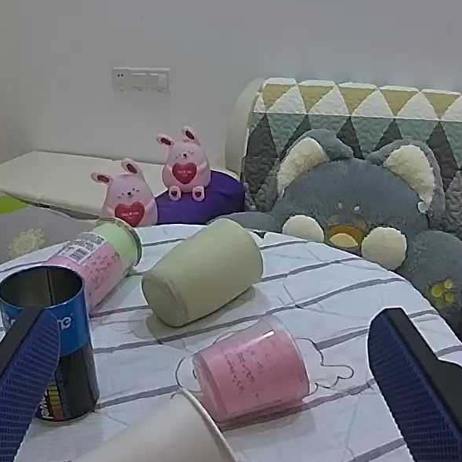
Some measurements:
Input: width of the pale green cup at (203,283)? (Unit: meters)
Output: around 0.07 m
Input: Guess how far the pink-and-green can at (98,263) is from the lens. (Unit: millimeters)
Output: around 454 mm
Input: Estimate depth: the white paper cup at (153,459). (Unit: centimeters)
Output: around 23 cm
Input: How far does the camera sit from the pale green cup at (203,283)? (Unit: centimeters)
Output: around 43 cm
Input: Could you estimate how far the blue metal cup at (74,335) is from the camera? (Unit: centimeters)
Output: around 31 cm
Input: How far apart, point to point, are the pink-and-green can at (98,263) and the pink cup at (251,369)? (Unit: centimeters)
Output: around 21 cm
